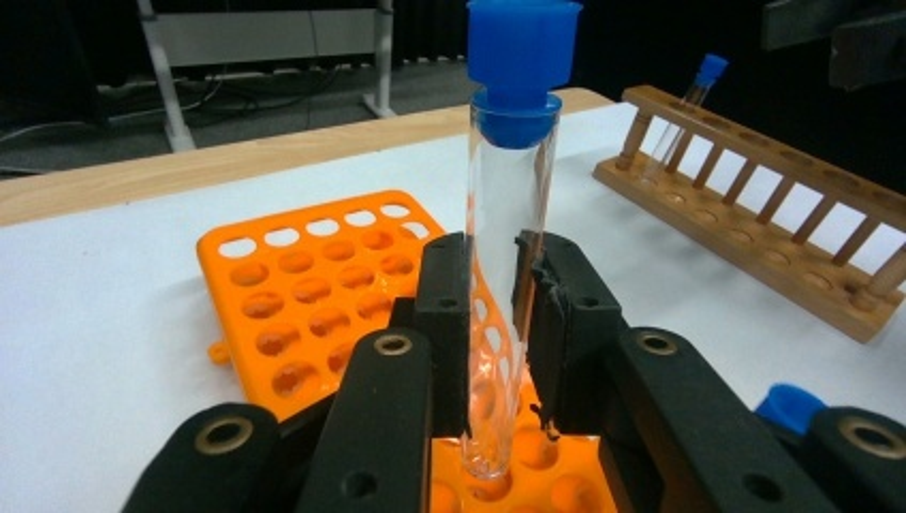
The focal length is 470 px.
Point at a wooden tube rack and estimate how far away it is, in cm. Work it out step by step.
Pixel: (853, 298)
Endpoints: (725, 257), (793, 148)
Size in pixels = sqrt((793 - 725)**2 + (257 - 148)**2) = 128 px
Real size ~ 8.9 cm
Depth = focal length * real size / size in pixels = 470 * 8.9 / 128 = 32.7 cm
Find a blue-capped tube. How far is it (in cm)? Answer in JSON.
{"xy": [520, 30], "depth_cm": 5.6}
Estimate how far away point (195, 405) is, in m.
0.22
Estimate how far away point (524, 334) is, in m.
0.09
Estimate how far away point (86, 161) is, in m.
1.42
